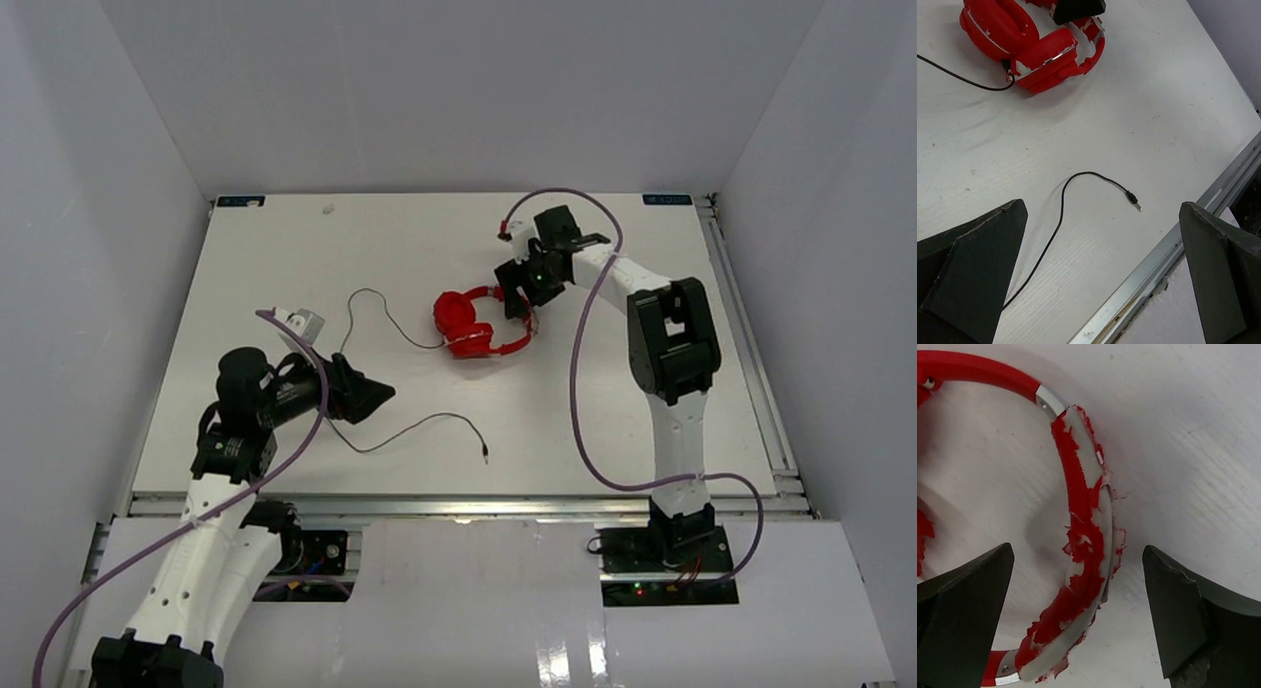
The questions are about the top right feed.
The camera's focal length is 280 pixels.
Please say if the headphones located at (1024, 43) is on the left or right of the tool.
left

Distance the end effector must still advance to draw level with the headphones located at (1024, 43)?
approx. 21.1 cm

